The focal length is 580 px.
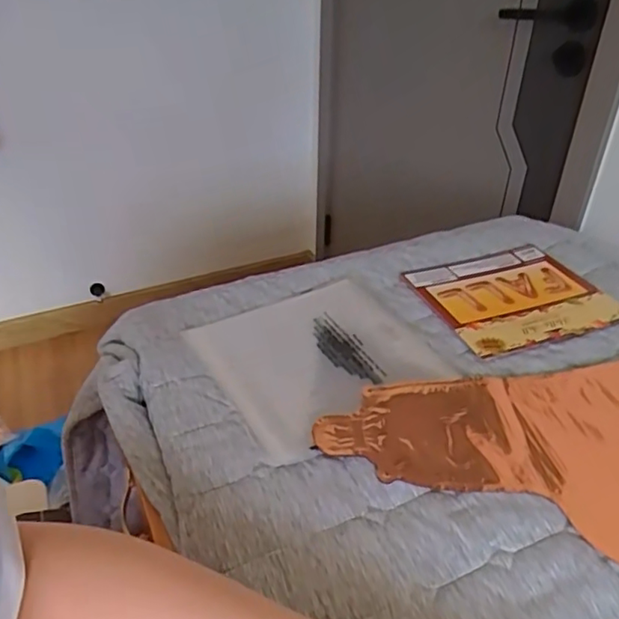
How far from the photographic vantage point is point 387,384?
20.81 inches

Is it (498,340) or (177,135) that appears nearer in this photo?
(498,340)

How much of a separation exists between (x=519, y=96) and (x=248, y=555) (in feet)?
3.38

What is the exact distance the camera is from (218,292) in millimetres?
650

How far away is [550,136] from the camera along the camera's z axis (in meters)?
1.05

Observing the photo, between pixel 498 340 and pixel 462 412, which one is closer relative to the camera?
pixel 462 412

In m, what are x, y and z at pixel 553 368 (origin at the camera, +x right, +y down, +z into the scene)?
(0.237, 0.057, 0.564)

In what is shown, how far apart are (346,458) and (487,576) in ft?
0.44

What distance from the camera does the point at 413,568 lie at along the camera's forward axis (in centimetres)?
38.9

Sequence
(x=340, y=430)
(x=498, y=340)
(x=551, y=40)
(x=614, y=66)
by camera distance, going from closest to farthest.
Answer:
(x=340, y=430), (x=498, y=340), (x=614, y=66), (x=551, y=40)

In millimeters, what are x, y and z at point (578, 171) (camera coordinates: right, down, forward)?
(459, -236, 997)

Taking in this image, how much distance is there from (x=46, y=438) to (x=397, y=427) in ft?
3.34

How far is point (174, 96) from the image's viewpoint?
37.55 inches

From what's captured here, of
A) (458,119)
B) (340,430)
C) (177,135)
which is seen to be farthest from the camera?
(458,119)

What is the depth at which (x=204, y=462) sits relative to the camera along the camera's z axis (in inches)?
18.00

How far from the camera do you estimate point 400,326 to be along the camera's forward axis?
61.2 centimetres

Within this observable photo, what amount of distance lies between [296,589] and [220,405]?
184mm

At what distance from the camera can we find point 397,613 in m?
0.36

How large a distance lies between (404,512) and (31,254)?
1.45 m

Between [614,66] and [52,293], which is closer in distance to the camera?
[614,66]

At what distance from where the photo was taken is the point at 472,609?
36.7 cm

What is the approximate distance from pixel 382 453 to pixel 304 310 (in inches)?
8.04

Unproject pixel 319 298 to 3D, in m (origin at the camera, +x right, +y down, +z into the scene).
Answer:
(0.012, -0.012, 0.646)
